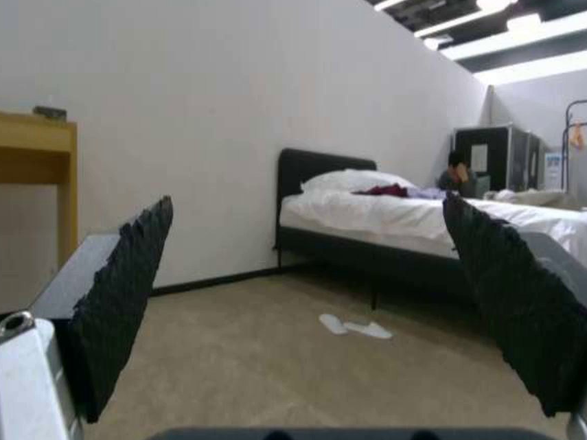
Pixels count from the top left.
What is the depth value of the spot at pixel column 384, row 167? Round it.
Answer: That's 3.8 m.
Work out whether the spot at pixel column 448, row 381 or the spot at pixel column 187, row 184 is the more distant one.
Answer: The more distant is the spot at pixel column 187, row 184.
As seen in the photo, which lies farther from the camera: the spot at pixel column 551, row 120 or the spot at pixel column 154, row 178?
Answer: Probably the spot at pixel column 551, row 120.
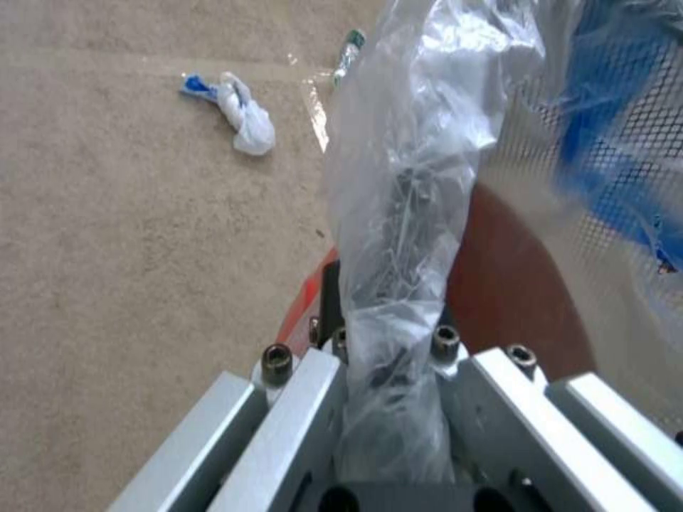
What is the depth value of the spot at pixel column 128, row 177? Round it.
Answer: That's 0.5 m.
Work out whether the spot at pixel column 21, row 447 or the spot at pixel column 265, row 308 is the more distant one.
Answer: The more distant is the spot at pixel column 265, row 308.
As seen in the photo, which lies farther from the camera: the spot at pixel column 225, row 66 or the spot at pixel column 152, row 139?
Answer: Probably the spot at pixel column 225, row 66.
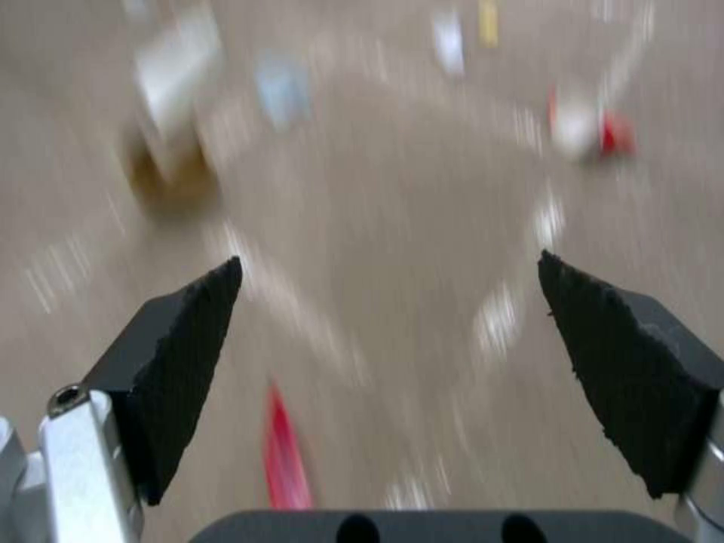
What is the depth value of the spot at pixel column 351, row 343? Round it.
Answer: That's 0.5 m.
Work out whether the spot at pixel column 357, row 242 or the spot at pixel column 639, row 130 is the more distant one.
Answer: The more distant is the spot at pixel column 639, row 130.
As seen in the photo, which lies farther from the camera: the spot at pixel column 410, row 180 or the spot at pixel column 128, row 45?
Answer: Probably the spot at pixel column 128, row 45.
